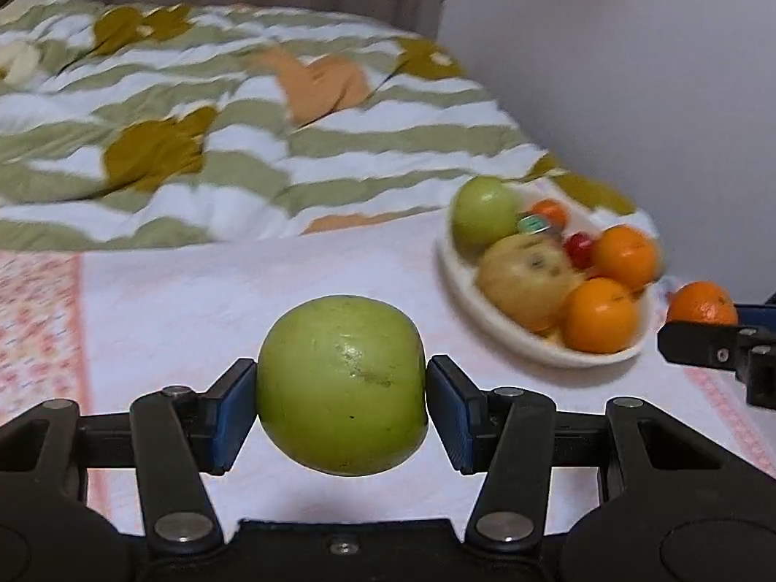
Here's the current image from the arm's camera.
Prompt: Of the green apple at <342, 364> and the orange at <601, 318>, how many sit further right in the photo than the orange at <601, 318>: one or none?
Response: none

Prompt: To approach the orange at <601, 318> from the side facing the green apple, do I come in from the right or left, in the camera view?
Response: left

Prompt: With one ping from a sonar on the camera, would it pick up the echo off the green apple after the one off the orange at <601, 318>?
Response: no

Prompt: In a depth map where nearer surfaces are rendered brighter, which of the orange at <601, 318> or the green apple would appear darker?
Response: the orange

